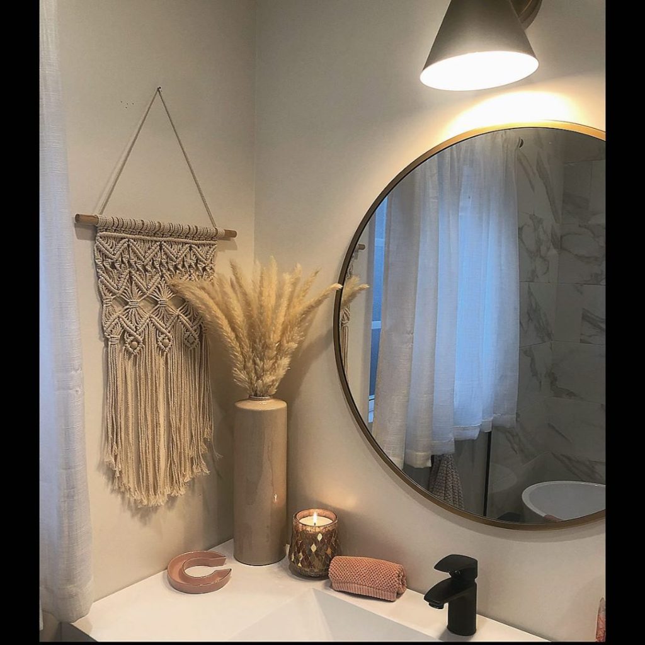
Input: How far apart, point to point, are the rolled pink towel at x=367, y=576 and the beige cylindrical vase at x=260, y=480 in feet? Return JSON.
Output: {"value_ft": 0.8}
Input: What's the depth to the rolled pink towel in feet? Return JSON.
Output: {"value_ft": 5.1}
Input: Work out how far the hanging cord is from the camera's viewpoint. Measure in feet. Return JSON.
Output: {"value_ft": 5.2}
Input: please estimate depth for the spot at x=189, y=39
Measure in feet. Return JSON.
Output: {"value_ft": 5.5}
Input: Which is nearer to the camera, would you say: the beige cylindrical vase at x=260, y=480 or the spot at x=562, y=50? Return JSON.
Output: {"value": "spot at x=562, y=50"}
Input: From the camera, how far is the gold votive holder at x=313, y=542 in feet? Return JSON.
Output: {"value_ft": 5.3}
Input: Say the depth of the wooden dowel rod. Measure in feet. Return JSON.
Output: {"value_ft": 4.9}
